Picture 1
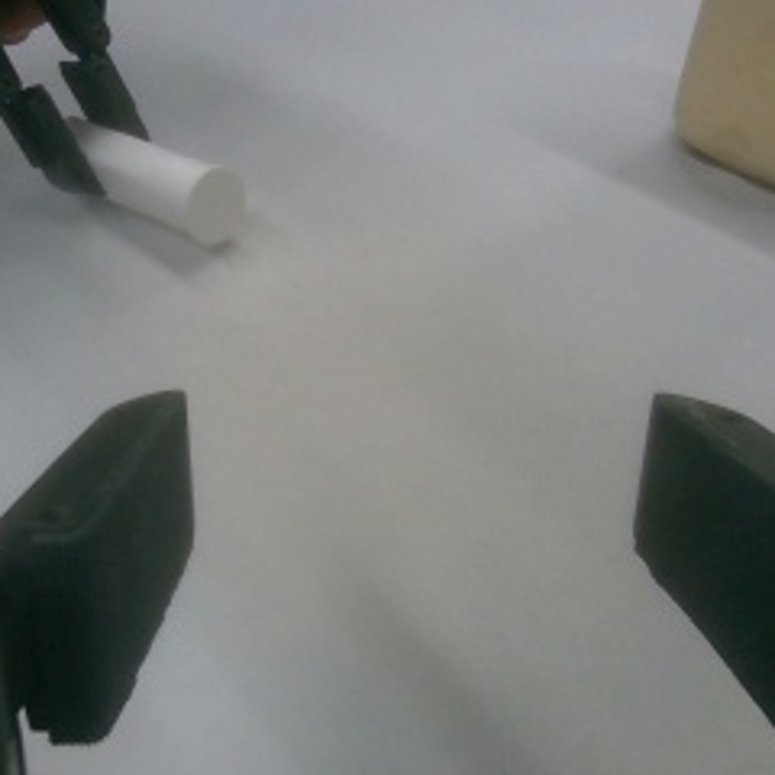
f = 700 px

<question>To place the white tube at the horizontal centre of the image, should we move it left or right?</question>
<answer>right</answer>
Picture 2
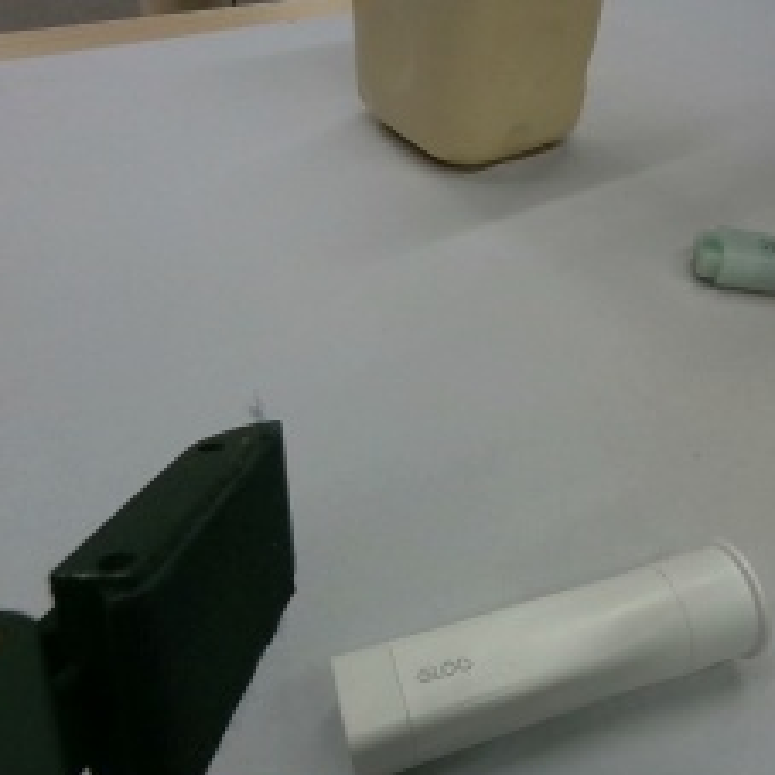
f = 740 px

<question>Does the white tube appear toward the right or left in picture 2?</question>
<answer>right</answer>
